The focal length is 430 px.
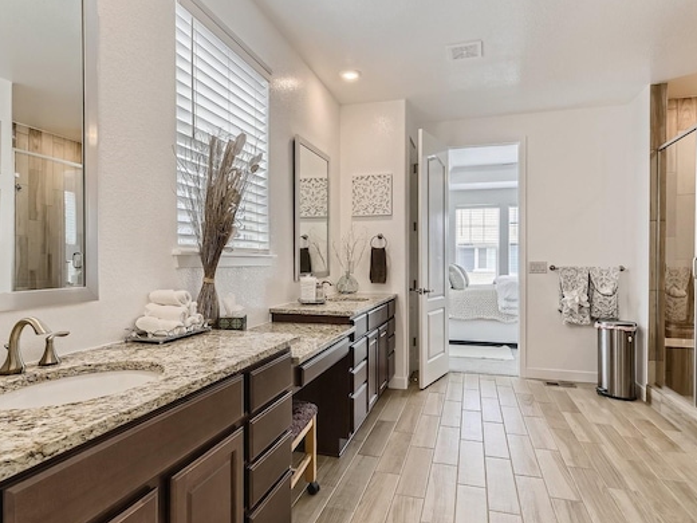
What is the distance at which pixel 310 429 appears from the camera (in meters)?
2.08

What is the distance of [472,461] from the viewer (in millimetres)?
2481

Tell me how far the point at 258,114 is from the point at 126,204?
4.03 feet

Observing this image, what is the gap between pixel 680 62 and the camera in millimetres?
3197

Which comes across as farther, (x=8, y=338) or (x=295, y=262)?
(x=295, y=262)

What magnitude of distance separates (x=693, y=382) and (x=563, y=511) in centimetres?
192

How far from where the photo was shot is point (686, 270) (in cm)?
330

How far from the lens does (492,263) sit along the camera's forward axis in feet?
27.8

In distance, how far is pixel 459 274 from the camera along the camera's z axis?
6391 mm

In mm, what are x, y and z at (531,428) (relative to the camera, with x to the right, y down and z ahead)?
(1283, 1173, 3004)

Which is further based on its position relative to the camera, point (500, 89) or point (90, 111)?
point (500, 89)

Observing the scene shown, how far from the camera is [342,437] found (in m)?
2.53

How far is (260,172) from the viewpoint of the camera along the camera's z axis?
102 inches

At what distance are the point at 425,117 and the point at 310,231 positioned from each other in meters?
2.02

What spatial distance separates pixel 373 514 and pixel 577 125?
3.96 metres

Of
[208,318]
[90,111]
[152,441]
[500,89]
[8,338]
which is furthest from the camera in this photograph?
[500,89]

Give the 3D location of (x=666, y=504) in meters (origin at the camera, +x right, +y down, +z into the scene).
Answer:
(1.51, 1.15, 2.03)

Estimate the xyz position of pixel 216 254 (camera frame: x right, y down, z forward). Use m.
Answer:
(-0.57, -0.03, 1.86)

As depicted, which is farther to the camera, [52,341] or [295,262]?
[295,262]

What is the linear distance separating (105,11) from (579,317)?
4236 millimetres

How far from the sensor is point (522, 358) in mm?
4330

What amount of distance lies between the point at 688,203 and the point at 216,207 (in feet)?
11.5

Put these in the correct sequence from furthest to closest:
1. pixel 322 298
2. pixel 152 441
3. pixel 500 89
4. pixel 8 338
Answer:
pixel 500 89 → pixel 322 298 → pixel 8 338 → pixel 152 441
